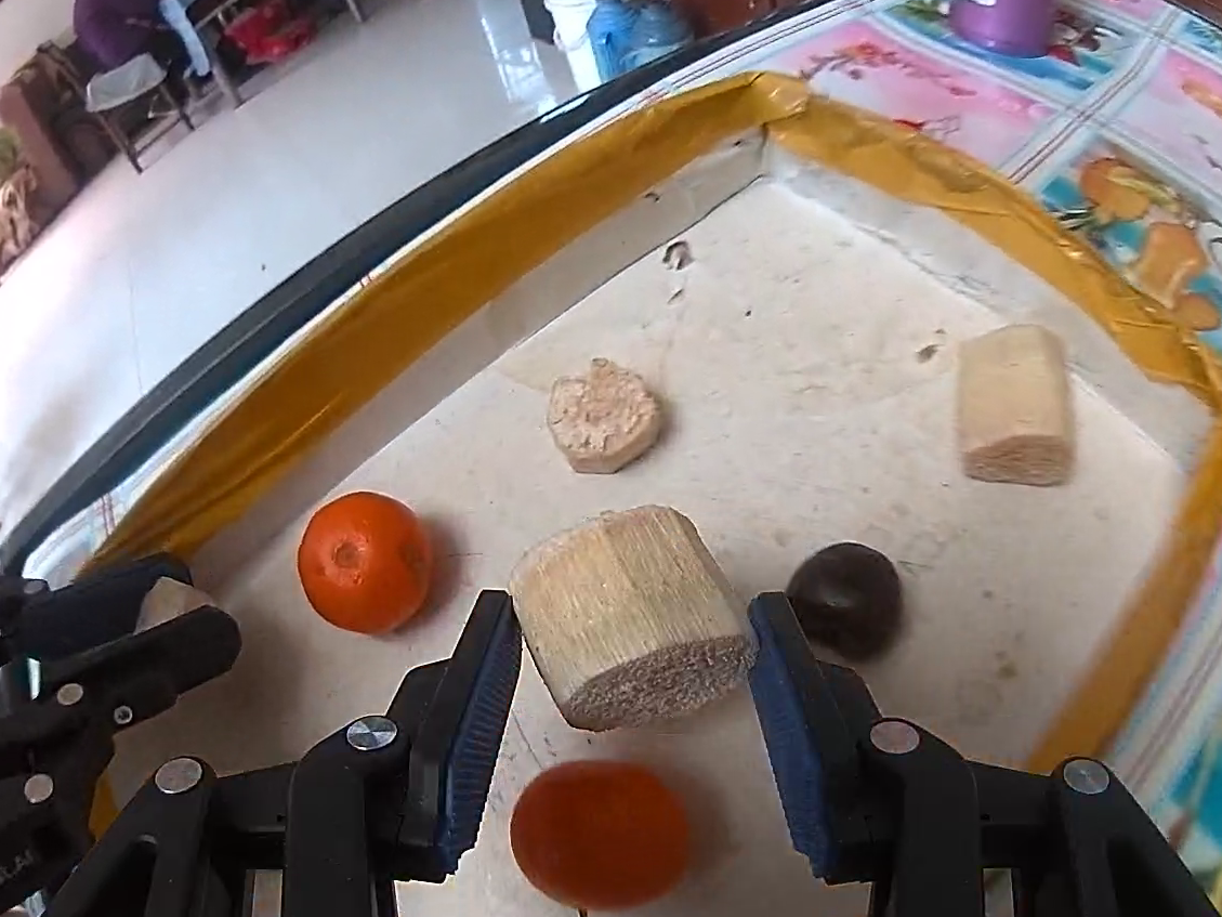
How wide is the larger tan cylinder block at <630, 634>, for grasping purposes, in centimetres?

About 3.5 cm.

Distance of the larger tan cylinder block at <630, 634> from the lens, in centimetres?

About 10.0 cm.

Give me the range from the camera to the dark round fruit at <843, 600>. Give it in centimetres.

About 12.8 cm.

